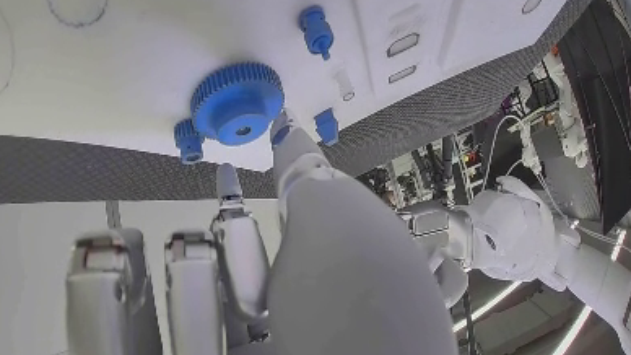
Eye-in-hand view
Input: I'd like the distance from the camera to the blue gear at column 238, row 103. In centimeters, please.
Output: 12.3 cm
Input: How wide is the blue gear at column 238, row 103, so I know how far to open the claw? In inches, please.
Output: 2.3 in
